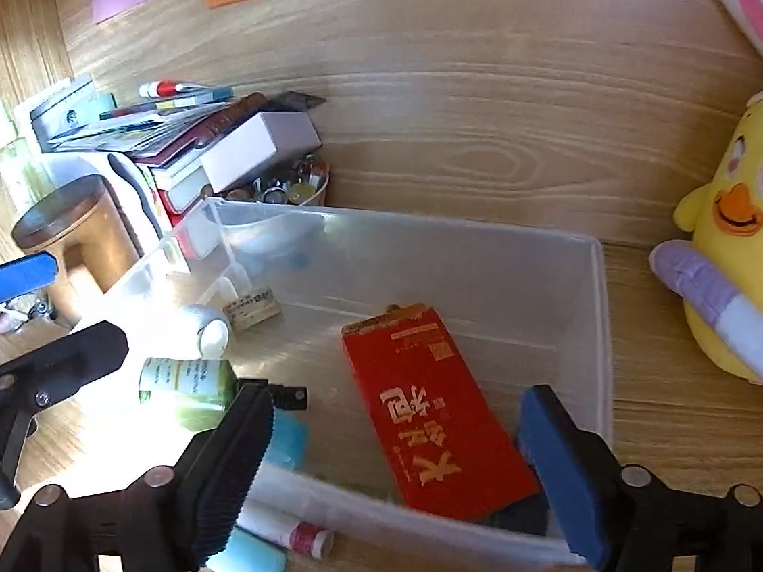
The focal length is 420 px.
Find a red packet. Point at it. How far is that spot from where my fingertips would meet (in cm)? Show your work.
Where the fingertips would meet: at (397, 402), depth ≈ 12.9 cm
Red packet: at (453, 459), depth ≈ 16.8 cm
Forward = object depth − fingertip depth = 16.8 − 12.9 = 3.9 cm
Right of the fingertips ≈ 2.4 cm
Down from the fingertips ≈ 3.8 cm
Straight-line distance = √(forward² + right² + down²) = √(3.9² + 2.4² + 3.8²) = 6.0 cm
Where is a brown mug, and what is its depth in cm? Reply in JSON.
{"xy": [77, 224], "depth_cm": 22.8}
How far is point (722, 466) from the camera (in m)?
0.160
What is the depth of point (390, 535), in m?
0.141
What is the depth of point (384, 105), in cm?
30.9
